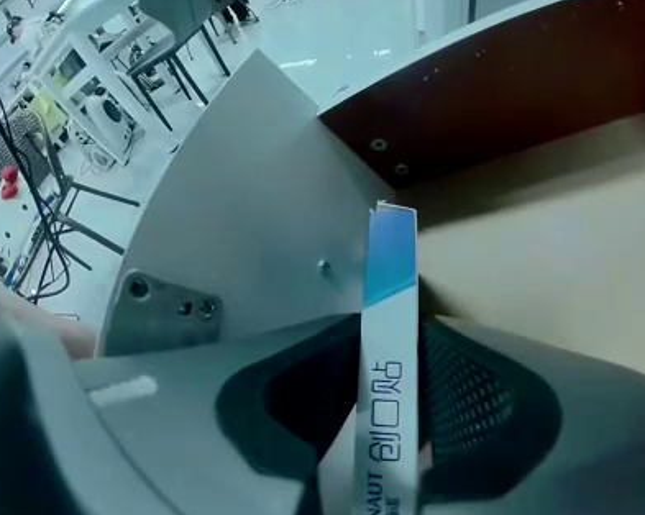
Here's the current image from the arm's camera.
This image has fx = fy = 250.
Determine the distance from the slim blue-and-white box at column 386, row 325 to the spot at column 437, row 194. Measure in cm.
I get 11.6 cm.
Calculate the distance from the spot at column 499, row 195 to the open wooden drawer at column 527, row 97. Measure in cm.
Roughly 6.6 cm in a straight line.
If I'm looking through this camera, how far away is the open wooden drawer at column 527, row 97 in cm?
Depth: 8.2 cm.
